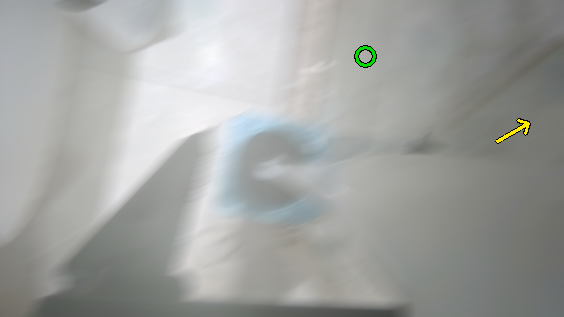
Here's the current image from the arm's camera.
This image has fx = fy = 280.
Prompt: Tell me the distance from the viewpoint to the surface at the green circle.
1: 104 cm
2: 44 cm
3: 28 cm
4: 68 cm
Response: 2

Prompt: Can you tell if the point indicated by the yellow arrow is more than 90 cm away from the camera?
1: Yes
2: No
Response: 2

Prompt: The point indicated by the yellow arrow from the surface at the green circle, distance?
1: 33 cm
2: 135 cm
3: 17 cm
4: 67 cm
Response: 1

